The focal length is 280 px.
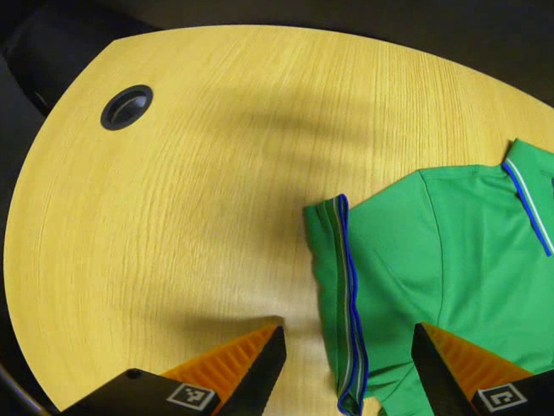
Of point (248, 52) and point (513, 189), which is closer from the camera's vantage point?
point (513, 189)

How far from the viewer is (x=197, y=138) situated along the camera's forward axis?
0.597ft

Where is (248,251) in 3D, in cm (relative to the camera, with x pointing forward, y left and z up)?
(16.3, 1.8, -3.0)

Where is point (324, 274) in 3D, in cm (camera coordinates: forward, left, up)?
(15.5, -2.7, -4.5)

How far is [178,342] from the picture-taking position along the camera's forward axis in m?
0.155

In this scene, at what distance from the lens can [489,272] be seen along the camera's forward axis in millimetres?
148

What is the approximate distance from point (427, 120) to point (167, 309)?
0.794 ft

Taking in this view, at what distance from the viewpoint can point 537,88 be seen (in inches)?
6.71

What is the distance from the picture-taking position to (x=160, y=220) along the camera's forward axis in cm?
17.0

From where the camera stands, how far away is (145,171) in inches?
7.09

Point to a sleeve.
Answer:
[339,301]

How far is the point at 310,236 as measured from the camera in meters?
0.163

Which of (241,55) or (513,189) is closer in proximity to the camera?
(513,189)

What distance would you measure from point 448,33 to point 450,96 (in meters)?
0.079

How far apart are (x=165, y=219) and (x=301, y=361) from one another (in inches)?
5.34

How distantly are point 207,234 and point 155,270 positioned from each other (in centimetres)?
4.6

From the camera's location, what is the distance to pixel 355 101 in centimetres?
18.0
